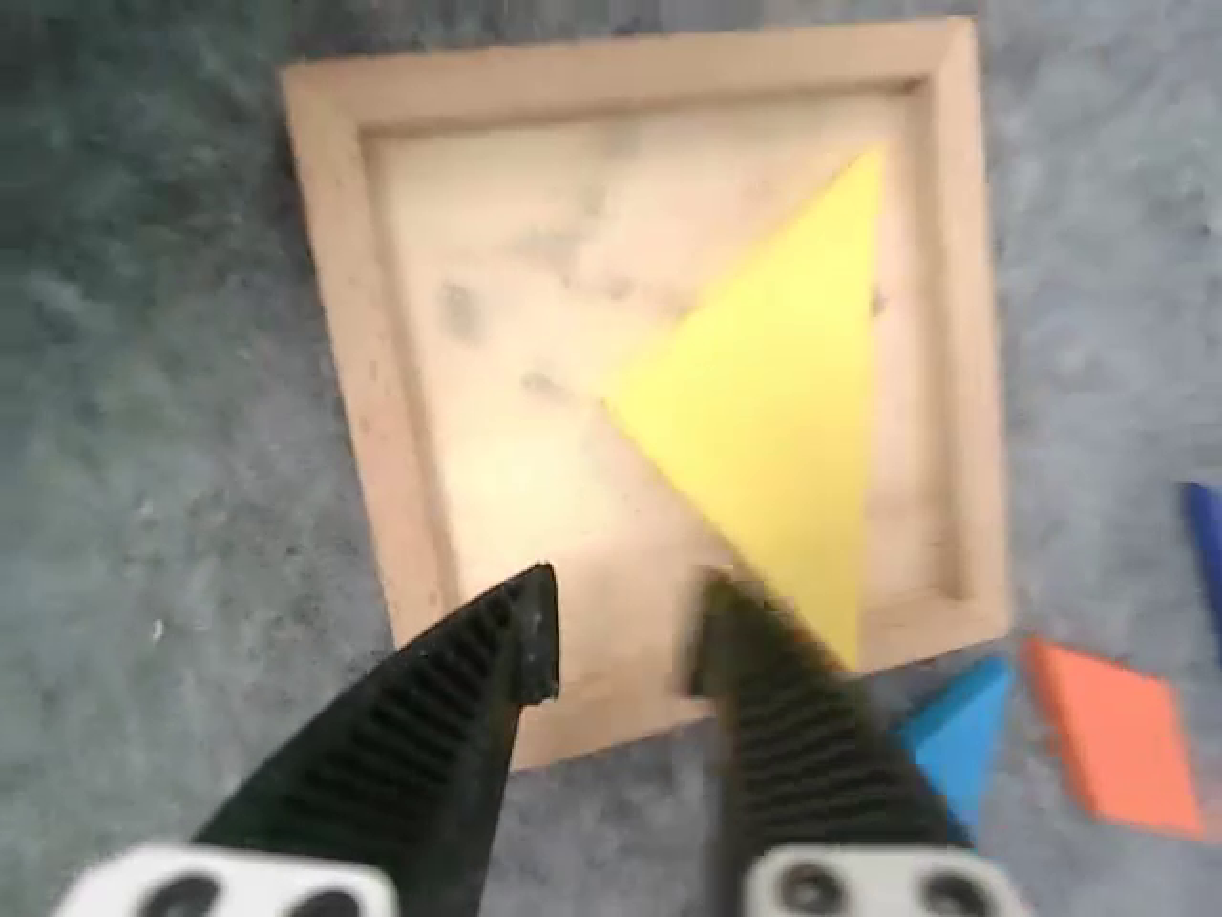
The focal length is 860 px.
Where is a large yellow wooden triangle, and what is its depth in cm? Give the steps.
Pixel: (774, 440)
Endpoints: (604, 401), (871, 411)
Apparent span = sqrt((871 - 604)**2 + (411 - 401)**2) = 267 px
True span ~ 5.2 cm
Distance from the camera = focal length * true span / apparent span = 860 * 5.2 / 267 = 16.7 cm
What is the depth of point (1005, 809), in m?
0.197
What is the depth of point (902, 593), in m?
0.178
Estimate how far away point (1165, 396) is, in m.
0.193
